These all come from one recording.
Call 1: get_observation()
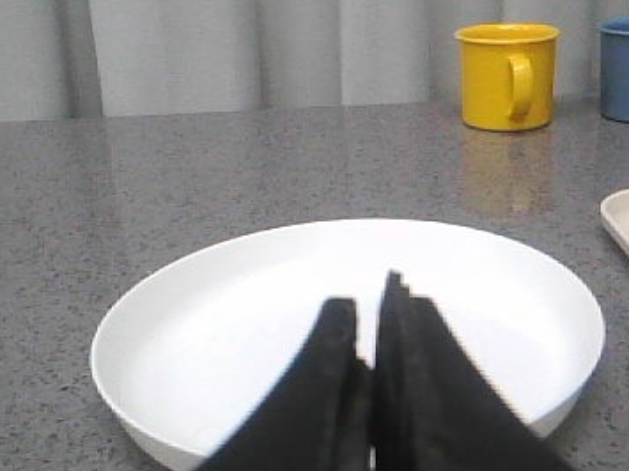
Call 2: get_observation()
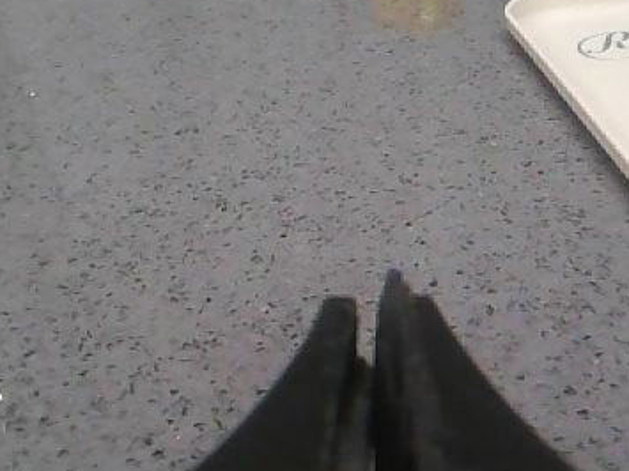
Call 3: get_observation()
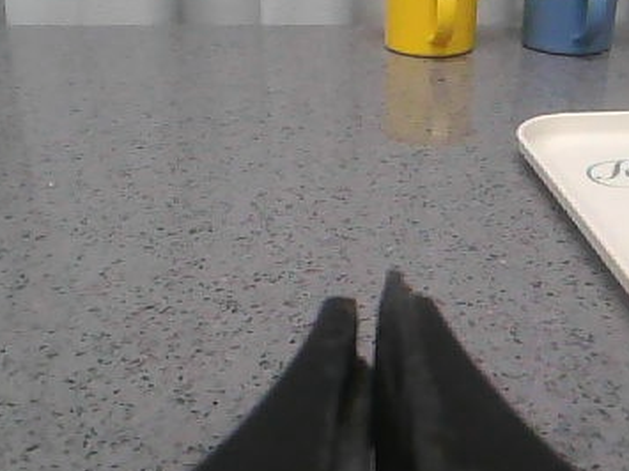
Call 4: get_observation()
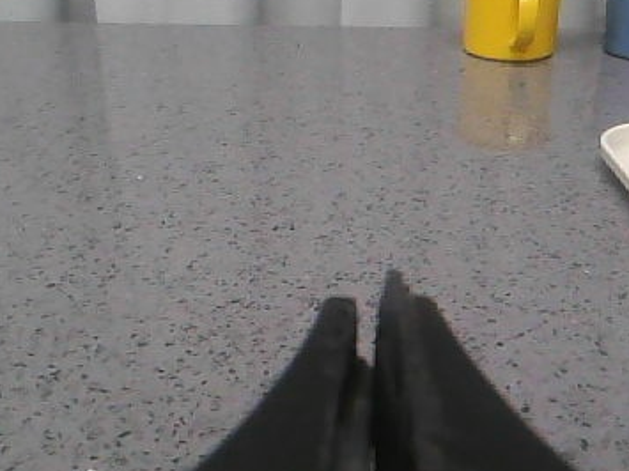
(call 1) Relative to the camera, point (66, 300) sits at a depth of 16.1 inches.
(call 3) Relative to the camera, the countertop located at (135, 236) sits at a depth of 14.2 inches.
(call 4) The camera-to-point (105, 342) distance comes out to 11.5 inches.
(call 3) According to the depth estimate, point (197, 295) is 12.5 inches from the camera.
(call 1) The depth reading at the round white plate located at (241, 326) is 14.5 inches.
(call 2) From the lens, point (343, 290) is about 10.1 inches away.
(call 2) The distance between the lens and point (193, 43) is 17.4 inches.
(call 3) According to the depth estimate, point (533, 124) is 17.2 inches from the camera.
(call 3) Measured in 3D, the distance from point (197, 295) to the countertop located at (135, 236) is 2.2 inches.
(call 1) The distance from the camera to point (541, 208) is 18.6 inches.
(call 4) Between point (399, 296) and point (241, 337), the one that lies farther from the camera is point (241, 337).
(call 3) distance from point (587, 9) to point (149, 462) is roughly 18.5 inches
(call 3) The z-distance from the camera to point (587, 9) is 23.1 inches.
